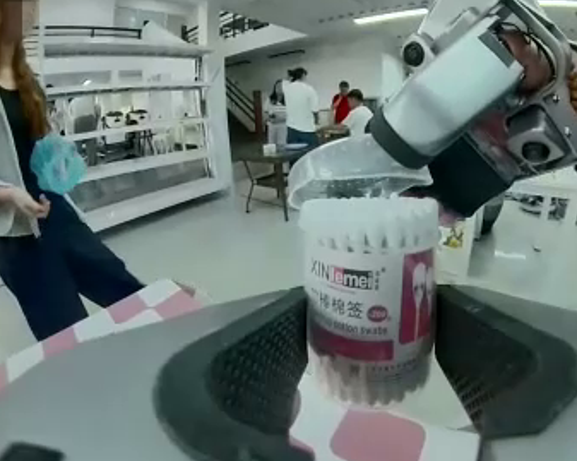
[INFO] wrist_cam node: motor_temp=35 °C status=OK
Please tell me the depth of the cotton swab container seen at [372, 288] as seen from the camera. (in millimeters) 81 mm
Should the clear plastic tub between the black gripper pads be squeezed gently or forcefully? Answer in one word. Gently
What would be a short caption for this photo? Robot grippers opening a cotton swab tub
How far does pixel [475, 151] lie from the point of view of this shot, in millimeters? 128 mm
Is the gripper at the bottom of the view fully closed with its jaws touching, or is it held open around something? It is held open around a plastic tub, with a jaw on each side.
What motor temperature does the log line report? The log line reports a motor temperature of 35 °C.
